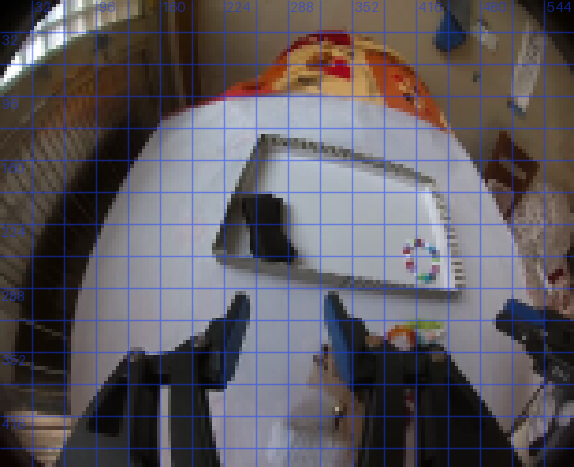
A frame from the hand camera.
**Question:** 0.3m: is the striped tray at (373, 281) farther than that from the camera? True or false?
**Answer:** False.

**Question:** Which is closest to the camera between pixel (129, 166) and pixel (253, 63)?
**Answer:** Pixel (129, 166).

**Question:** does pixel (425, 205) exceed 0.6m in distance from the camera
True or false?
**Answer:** False.

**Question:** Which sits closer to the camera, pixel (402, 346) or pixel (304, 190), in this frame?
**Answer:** Pixel (402, 346).

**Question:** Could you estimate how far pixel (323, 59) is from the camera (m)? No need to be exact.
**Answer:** 0.43m.

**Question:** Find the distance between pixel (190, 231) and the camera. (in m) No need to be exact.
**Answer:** 0.27m.

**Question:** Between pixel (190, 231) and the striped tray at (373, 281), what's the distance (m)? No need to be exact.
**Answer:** 0.23m.

